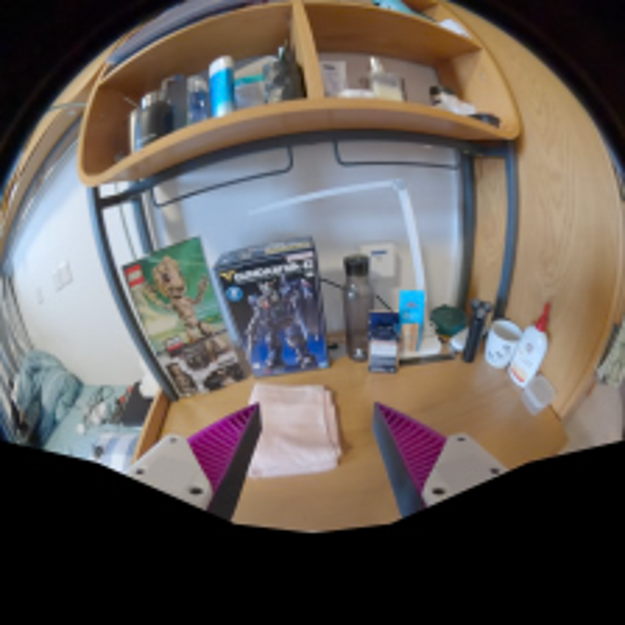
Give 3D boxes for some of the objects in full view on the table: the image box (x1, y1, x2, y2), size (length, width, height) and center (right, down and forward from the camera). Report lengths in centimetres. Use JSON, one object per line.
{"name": "pink folded cloth", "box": [248, 382, 340, 477], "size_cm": [19.3, 16.7, 5.2], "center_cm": [-4.0, 22.0, 43.3]}

